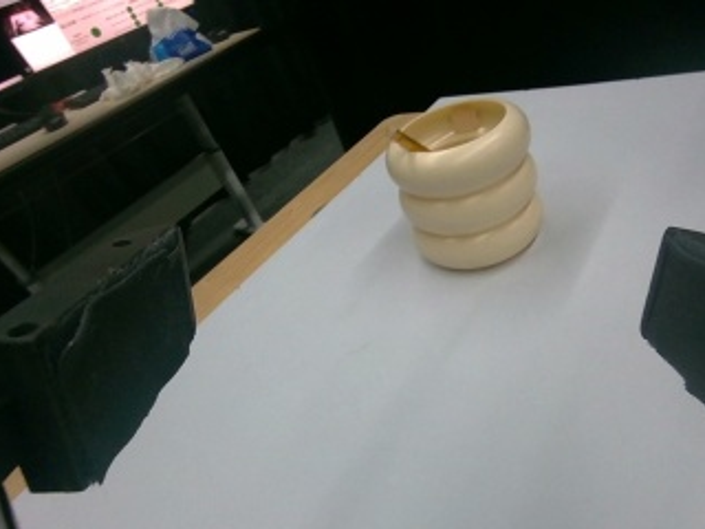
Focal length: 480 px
> I need to know which of the spot at 353,397 and the spot at 371,168 is farther from the camera.
The spot at 371,168.
> Compute the norm of the vector from the spot at 56,389 to the spot at 507,104.
12.9 inches.
> Which of the spot at 56,389 and the spot at 657,195 is the camera farther from?
The spot at 657,195.
> So how far away from us is the holder near 465,184 in this picture?
12.1 inches.
> How far apart are the holder near 465,184 and the spot at 371,168 in real space, point to point?
10.9 inches.
> What's the z-distance of the spot at 507,104 from the camera?
12.9 inches.
